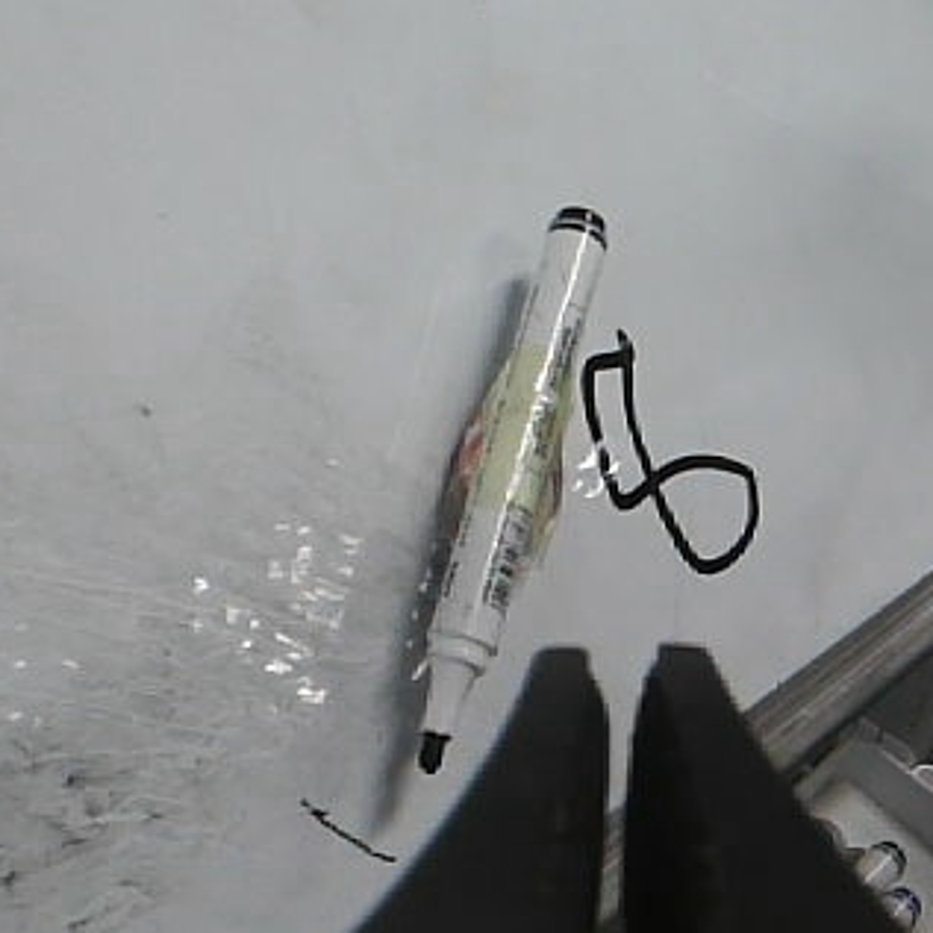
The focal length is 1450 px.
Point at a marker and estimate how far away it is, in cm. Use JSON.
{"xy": [525, 413], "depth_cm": 33.1}
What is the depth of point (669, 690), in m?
0.10
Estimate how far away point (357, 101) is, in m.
0.34
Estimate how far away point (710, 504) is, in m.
0.40
